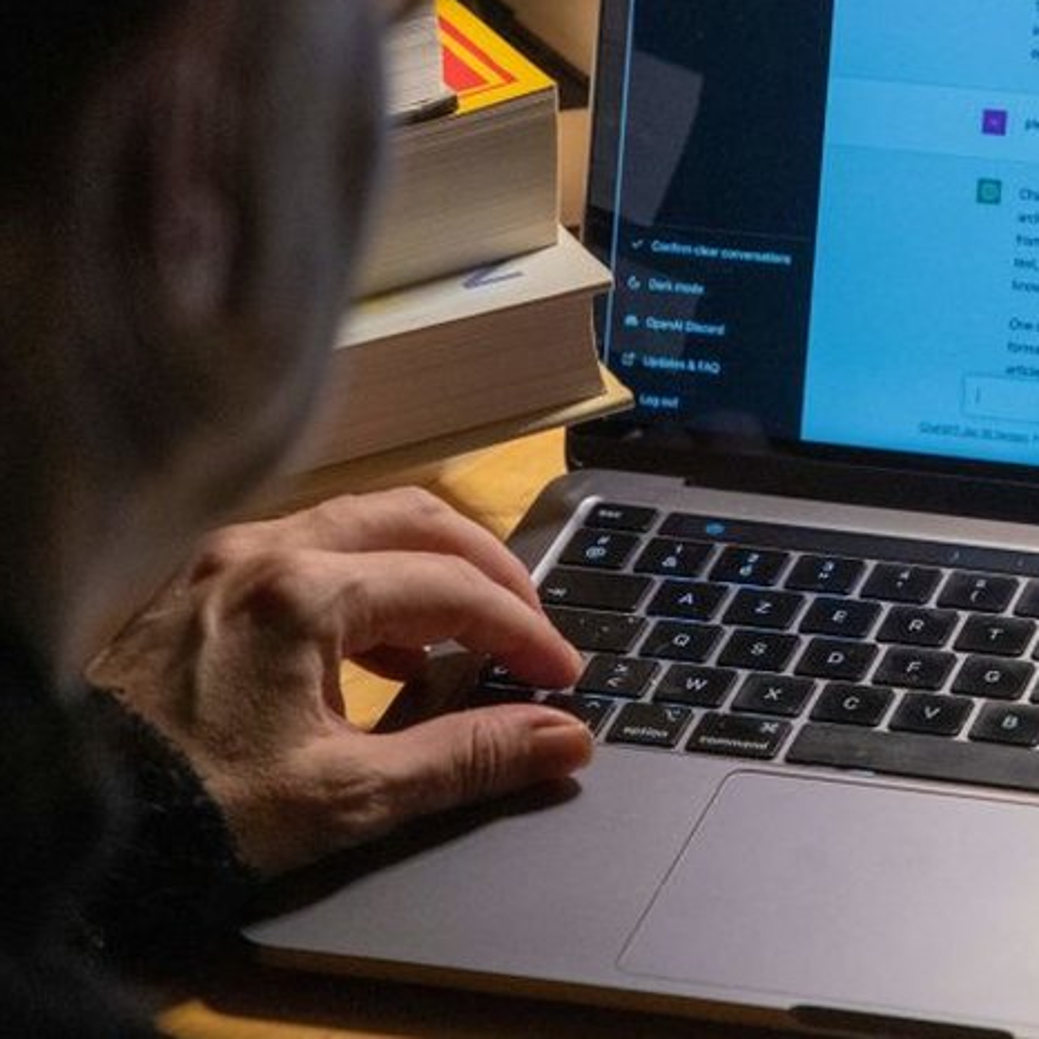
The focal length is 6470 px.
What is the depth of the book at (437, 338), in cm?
155.9
